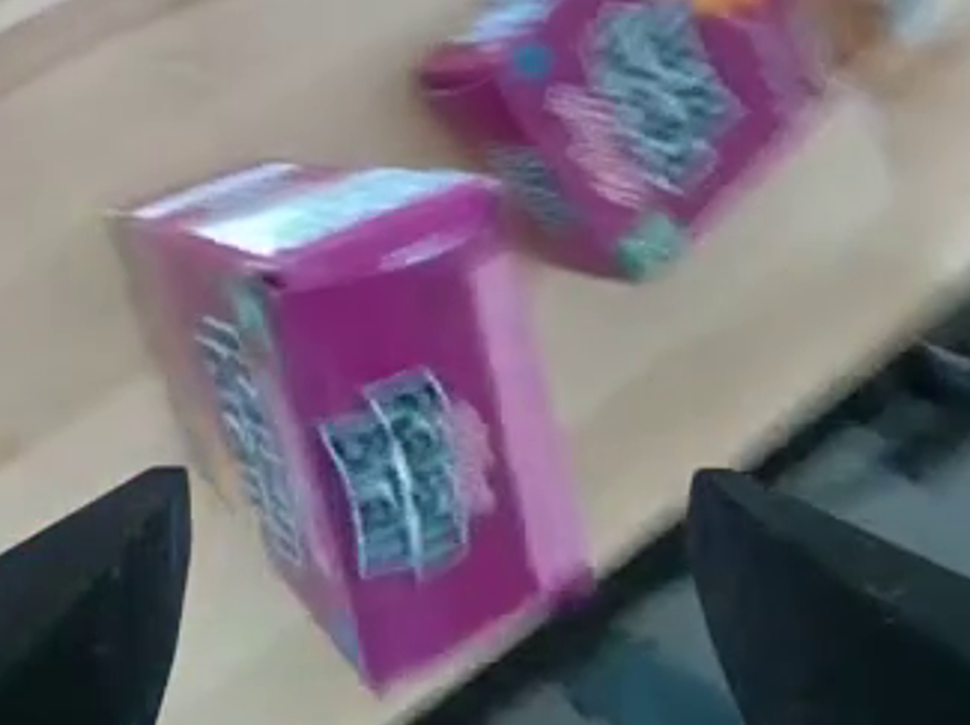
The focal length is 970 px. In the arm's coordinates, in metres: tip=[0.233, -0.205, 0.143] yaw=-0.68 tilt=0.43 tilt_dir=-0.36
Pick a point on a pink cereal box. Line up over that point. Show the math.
Pink cereal box: at (329, 290)
Going straight down, the gripper lands at: (345, 438)
Gap right in the picture ≈ -0.002 m
Gap up in the picture ≈ 0.022 m
Picture right, in the arm's axes = (cos(yaw), sin(yaw)) = (cos(-0.68), sin(-0.68)) = (0.778, -0.629)
Picture up, in the arm's axes = (-sin(yaw), cos(yaw)) = (0.629, 0.778)
Move = gap right · picture right + gap up · picture up = -0.002 · (0.778, -0.629) + 0.022 · (0.629, 0.778) = (0.012, 0.018) m
Goal = tip + move = (0.233, -0.205) + (0.012, 0.018) = (0.245, -0.187) m
Distance to move = √(0.012² + 0.018²) = 0.022 m
Lined up before the move (within 0.02 m)? 0.022 ≥ 0.02, so no
